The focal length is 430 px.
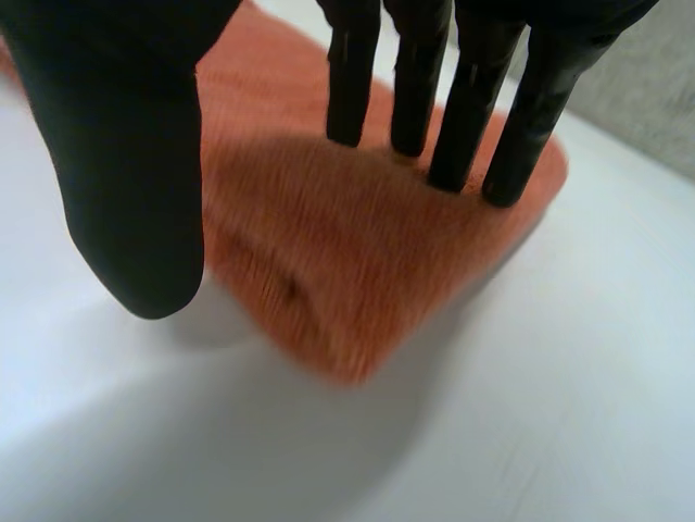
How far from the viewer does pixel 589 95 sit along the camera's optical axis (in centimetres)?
56.0

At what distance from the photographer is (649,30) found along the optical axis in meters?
0.502

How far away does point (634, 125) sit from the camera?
0.538 m

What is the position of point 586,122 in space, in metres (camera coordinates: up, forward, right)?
(0.180, 0.564, 0.324)

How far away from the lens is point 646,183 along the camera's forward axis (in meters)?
0.457

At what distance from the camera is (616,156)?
1.618 feet

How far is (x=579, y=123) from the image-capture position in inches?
21.60

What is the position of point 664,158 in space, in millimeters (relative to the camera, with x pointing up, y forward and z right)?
(124, 529, 401)

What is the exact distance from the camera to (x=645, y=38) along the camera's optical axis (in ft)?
1.664

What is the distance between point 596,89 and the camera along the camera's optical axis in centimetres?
55.4

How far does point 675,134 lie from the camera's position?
51.5 centimetres
